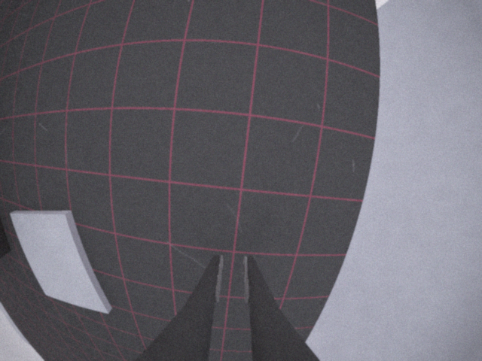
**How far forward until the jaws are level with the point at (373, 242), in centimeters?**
26.3

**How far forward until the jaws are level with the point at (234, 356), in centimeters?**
0.8

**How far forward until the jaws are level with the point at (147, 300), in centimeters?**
0.5

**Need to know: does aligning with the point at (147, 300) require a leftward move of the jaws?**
yep

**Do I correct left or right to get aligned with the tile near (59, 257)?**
left

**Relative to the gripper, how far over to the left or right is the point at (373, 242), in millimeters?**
right: 326

